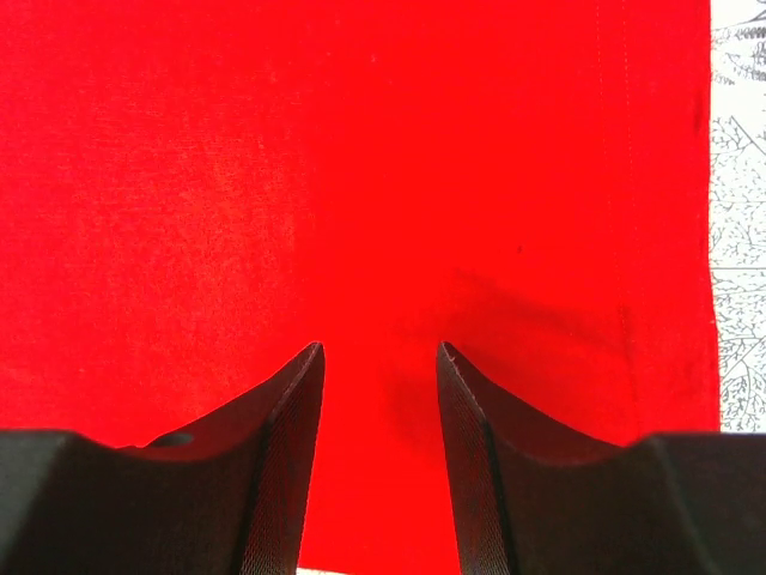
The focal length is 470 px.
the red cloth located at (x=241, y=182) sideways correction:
5.4 cm to the left
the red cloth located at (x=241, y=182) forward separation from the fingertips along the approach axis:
6.7 cm
